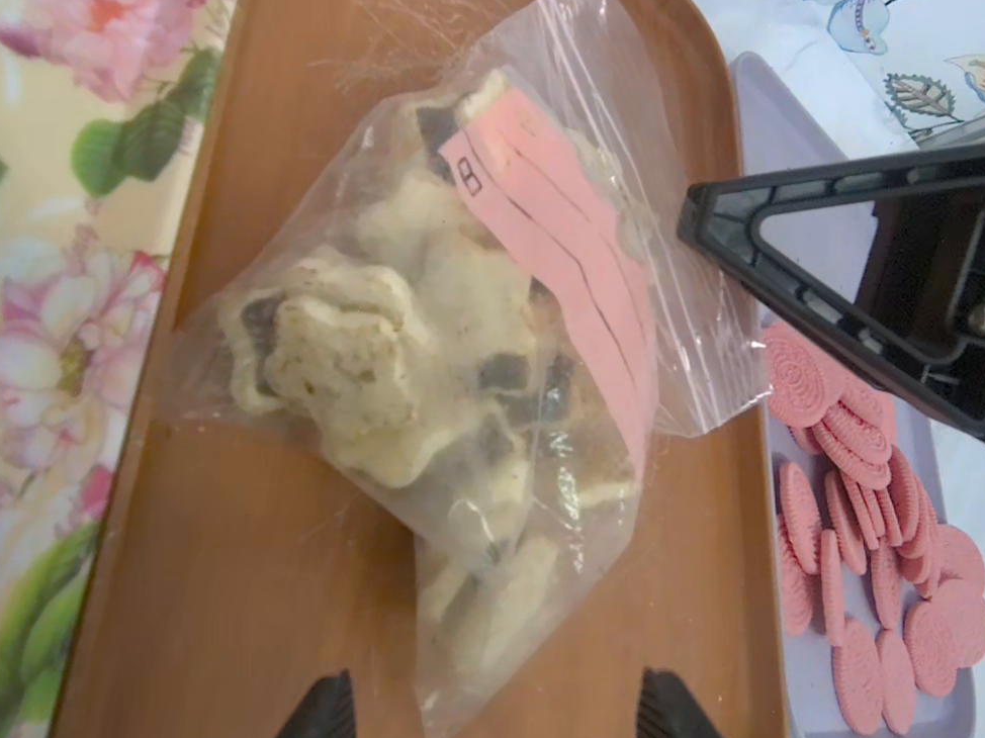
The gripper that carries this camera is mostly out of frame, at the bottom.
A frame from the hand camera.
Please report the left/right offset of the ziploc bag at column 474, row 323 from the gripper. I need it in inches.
left by 0.2
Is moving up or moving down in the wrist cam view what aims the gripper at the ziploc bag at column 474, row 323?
up
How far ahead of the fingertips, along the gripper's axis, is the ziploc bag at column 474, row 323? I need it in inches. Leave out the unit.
2.2
